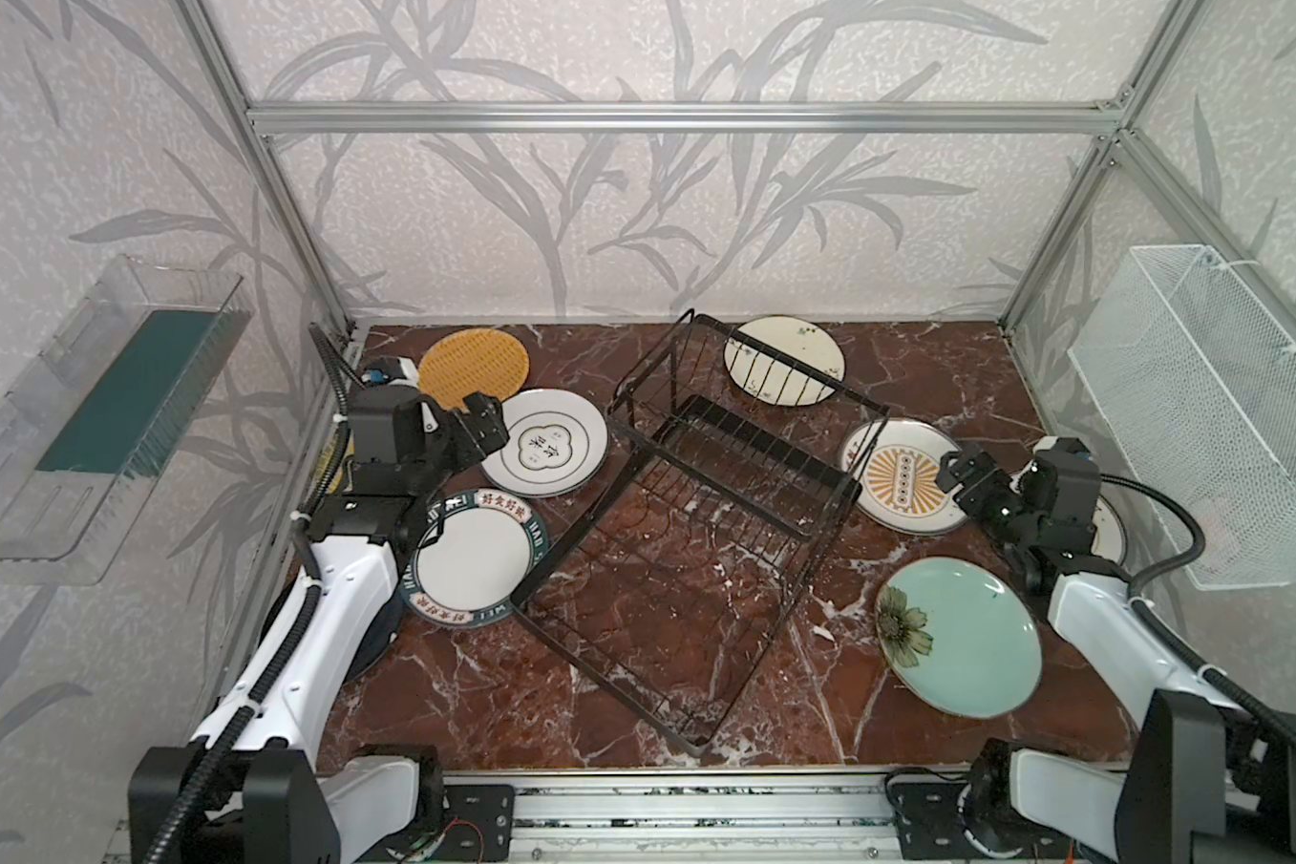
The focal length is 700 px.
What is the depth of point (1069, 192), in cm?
108.4
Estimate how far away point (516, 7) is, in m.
0.881
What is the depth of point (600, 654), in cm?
86.8
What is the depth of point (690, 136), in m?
1.024
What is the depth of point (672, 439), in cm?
105.8
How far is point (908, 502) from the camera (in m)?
1.018
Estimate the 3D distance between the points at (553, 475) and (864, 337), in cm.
59.9
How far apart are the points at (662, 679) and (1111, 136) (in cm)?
95.7
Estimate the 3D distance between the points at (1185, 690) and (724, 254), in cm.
87.4
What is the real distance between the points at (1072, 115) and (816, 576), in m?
0.726
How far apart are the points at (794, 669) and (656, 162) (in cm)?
73.0
